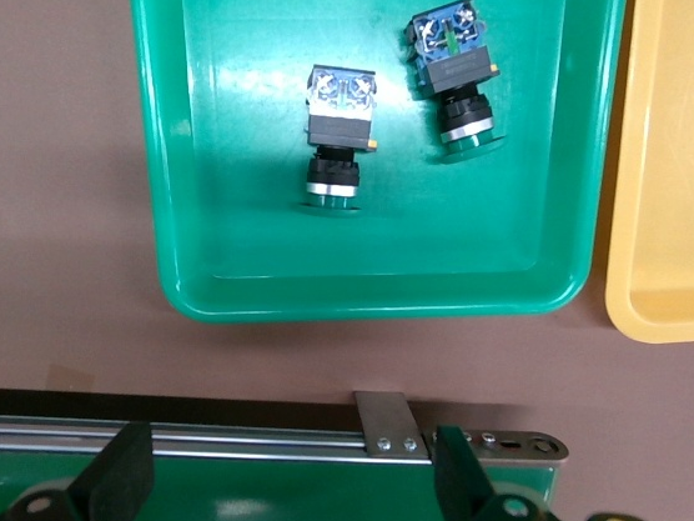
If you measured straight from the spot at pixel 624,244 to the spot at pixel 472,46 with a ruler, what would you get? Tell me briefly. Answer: Close to 14 centimetres.
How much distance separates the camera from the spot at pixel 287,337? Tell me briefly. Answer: Maybe 31 centimetres.
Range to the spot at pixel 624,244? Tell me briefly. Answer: 28 centimetres, roughly.
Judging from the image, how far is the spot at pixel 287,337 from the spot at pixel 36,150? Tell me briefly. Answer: Best guess: 19 centimetres.
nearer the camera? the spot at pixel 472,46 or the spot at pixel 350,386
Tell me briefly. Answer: Going with the spot at pixel 472,46.
